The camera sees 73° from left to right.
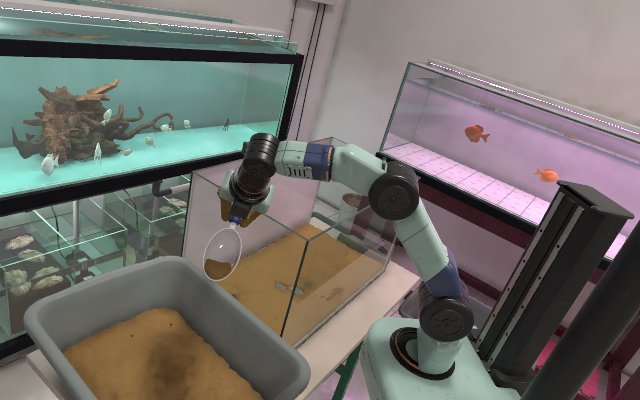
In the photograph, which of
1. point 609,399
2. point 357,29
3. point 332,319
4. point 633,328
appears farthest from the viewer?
point 357,29

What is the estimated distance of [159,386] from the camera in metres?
0.852

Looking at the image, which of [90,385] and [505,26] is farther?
[505,26]

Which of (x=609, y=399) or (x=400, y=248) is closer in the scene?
(x=609, y=399)

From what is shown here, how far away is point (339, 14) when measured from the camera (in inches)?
105.58

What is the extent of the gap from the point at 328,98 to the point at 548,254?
2.377m

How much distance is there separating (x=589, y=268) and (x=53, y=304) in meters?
0.933

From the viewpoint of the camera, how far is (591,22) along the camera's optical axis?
1985 mm

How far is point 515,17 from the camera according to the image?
215.8cm

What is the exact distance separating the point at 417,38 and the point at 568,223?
2.066 m

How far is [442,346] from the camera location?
2.264 feet

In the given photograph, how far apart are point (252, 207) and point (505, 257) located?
2.090m

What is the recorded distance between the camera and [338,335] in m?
1.157

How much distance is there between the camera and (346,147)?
62.9cm

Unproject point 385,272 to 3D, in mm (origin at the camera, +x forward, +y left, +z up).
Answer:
(1482, -223, -247)

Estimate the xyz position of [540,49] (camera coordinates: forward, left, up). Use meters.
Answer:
(2.127, -1.080, 0.737)

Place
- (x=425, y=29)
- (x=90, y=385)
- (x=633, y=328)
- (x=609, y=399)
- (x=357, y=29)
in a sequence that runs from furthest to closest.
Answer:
(x=357, y=29), (x=425, y=29), (x=633, y=328), (x=609, y=399), (x=90, y=385)

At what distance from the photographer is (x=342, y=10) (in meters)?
2.687

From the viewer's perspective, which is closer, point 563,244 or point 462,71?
point 563,244

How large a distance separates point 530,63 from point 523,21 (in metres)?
0.206

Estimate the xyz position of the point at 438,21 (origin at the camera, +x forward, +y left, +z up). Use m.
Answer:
(2.377, -0.649, 0.977)

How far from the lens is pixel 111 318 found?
0.940 meters

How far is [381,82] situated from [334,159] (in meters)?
2.171
